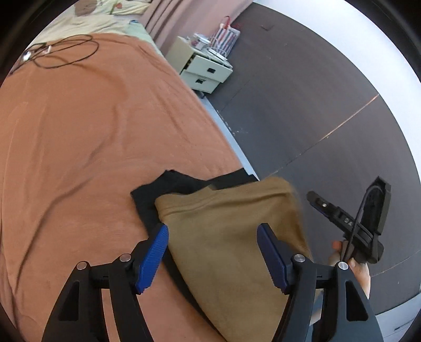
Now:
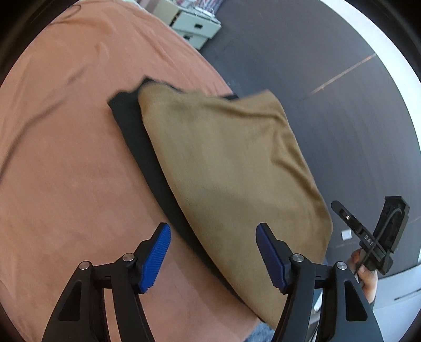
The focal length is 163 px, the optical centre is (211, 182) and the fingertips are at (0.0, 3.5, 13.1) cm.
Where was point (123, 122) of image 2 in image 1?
[146, 215]
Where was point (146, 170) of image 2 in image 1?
[167, 258]
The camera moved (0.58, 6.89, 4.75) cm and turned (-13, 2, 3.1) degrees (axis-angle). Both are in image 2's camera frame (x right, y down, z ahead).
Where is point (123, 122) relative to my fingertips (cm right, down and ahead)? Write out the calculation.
Match in image 1: (146, 215)
Lens distortion: too large to triangulate
Estimated depth ≈ 15.4 cm
Right of the camera ≈ -9.8 cm
Down from the camera ≈ -6.7 cm
From the fingertips = (right, down, depth) - fingertips = (-9.8, -6.7, 15.4) - (0.0, 3.5, 13.1) = (-9.8, -10.2, 2.3) cm
Would the fingertips close on that exact spot? no
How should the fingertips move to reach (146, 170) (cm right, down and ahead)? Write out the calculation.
Match in image 1: (167, 258)
Lens distortion: too large to triangulate
Estimated depth ≈ 15.7 cm
Right of the camera ≈ -6.6 cm
Down from the camera ≈ -1.2 cm
From the fingertips = (right, down, depth) - fingertips = (-6.6, -1.2, 15.7) - (0.0, 3.5, 13.1) = (-6.6, -4.7, 2.6) cm
Would the fingertips close on that exact spot? no
